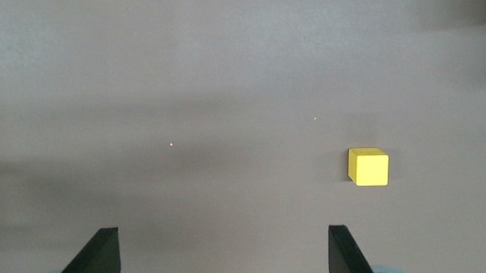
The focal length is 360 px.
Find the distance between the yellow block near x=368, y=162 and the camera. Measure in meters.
Roughly 0.559 meters.

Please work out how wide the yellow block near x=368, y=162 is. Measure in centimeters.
Roughly 6.1 centimeters.

